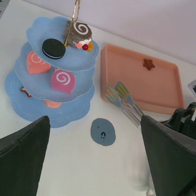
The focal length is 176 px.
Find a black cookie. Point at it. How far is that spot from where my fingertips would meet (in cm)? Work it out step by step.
Where the fingertips would meet: at (95, 119), depth ≈ 14.9 cm
Black cookie: at (54, 48), depth ≈ 34.8 cm
Ahead = object depth - fingertip depth = 34.8 - 14.9 = 19.9 cm
Right of the fingertips ≈ -8.3 cm
Down from the fingertips ≈ -11.7 cm
Straight-line distance = √(ahead² + right² + down²) = √(19.9² + (-8.3)² + (-11.7)²) = 24.5 cm
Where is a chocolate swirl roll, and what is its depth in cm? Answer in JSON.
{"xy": [78, 31], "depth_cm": 36.8}
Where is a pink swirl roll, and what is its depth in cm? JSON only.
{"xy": [63, 81], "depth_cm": 41.7}
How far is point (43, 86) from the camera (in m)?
0.426
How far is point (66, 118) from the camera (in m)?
0.516
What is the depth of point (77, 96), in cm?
43.7
